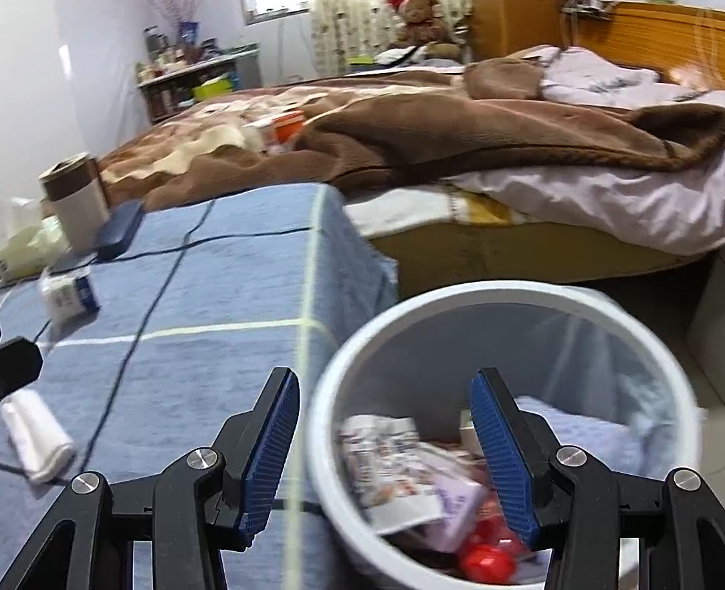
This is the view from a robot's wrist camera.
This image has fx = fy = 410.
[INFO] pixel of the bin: (x=497, y=301)
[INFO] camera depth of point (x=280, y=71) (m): 2.45
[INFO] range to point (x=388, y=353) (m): 0.30
